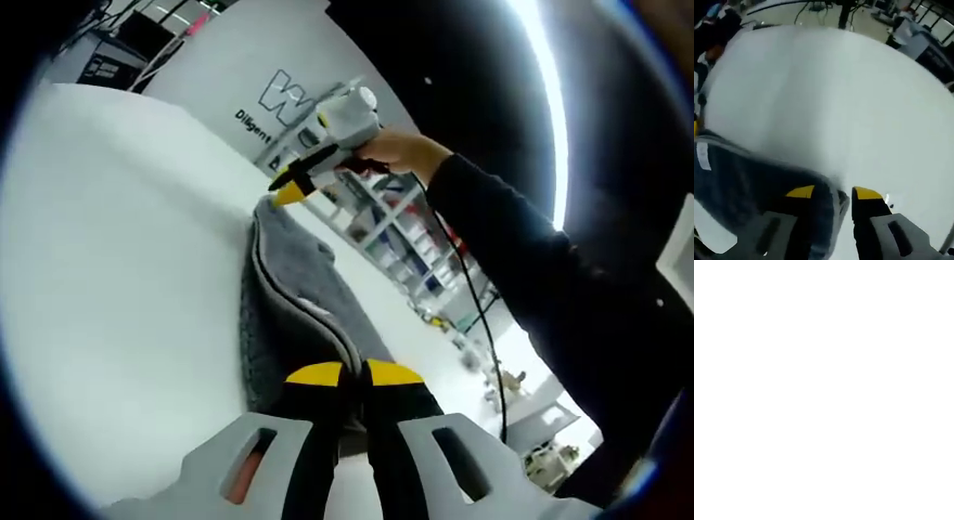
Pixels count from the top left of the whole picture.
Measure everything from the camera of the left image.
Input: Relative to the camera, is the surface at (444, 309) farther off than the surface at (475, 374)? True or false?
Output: true
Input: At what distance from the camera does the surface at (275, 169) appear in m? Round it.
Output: 2.2 metres
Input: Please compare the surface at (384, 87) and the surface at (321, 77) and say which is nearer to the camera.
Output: the surface at (321, 77)
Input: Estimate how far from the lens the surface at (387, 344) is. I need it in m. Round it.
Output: 0.4 metres
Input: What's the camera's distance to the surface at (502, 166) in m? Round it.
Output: 2.5 metres
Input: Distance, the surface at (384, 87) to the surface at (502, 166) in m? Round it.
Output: 1.9 metres
